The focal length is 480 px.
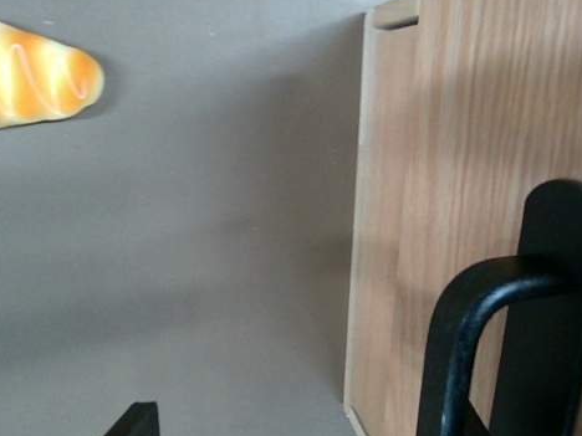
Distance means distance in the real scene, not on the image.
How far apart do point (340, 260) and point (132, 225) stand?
0.526 ft

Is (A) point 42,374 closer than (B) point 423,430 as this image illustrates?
No

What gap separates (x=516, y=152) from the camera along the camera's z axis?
0.504 ft

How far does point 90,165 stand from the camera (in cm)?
33.4

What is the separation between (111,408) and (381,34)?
34.3 cm

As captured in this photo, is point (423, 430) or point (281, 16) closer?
point (423, 430)

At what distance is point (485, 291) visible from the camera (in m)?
0.12

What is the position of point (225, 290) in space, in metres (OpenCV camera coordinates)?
(-0.050, 0.056, 0.378)

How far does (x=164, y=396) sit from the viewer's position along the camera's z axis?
0.39m

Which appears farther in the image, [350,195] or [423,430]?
[350,195]

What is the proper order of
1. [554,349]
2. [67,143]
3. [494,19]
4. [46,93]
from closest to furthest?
1. [554,349]
2. [494,19]
3. [46,93]
4. [67,143]

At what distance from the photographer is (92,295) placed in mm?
356

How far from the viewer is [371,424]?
0.37m

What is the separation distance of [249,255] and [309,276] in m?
0.05

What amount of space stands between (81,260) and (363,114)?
0.23 m

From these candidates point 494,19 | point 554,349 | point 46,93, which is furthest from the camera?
point 46,93

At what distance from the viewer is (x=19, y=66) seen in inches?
11.20

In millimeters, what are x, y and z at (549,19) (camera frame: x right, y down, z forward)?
(78, -61, 141)

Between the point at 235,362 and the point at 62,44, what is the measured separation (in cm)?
25.7

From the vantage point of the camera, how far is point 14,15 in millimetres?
304

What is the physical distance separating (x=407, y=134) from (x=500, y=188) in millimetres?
138

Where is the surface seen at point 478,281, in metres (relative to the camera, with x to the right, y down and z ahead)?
(0.051, 0.017, 0.127)

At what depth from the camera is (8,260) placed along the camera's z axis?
0.34 metres
